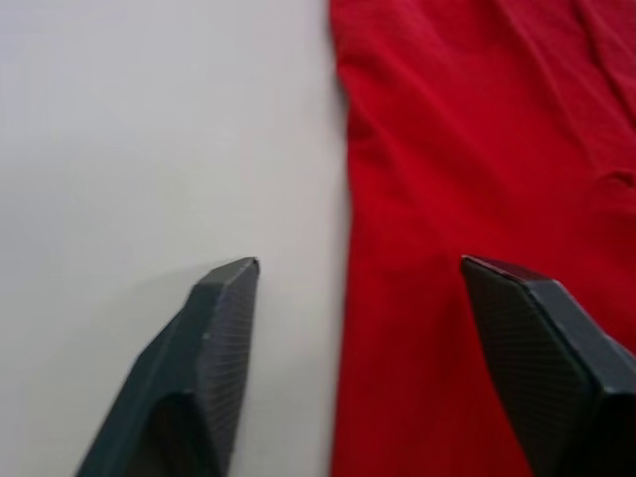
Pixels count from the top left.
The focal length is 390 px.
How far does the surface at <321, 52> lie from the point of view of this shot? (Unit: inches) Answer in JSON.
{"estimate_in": 6.3}
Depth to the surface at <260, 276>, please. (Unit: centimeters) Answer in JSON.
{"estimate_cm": 10.8}
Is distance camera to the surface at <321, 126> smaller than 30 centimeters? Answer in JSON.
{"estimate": true}
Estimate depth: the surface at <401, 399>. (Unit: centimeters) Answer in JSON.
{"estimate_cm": 8.7}
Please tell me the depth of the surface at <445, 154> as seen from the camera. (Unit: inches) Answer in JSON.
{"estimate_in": 4.8}
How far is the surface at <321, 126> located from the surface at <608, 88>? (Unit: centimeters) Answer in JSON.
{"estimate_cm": 11.3}
